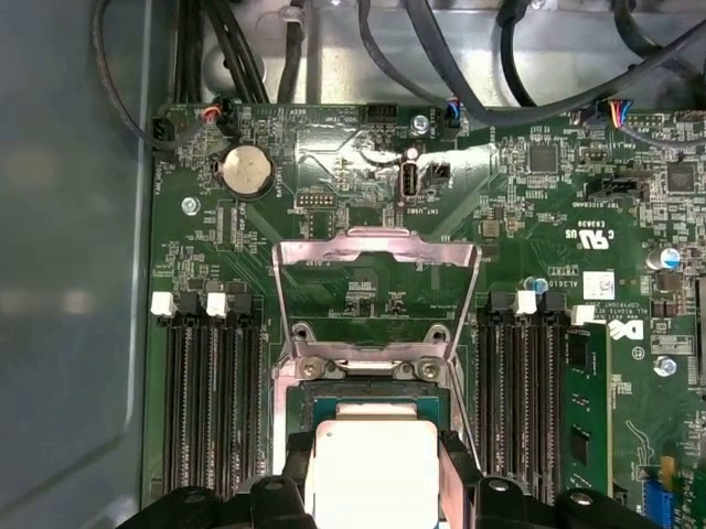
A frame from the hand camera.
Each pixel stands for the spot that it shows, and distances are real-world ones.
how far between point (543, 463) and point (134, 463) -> 16.1 cm.
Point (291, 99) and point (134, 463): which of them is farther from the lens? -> Point (291, 99).
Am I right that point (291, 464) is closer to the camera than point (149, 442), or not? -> Yep.
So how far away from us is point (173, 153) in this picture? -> 18.1 cm.
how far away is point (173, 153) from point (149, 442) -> 11.7 cm.
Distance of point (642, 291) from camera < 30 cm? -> Yep.
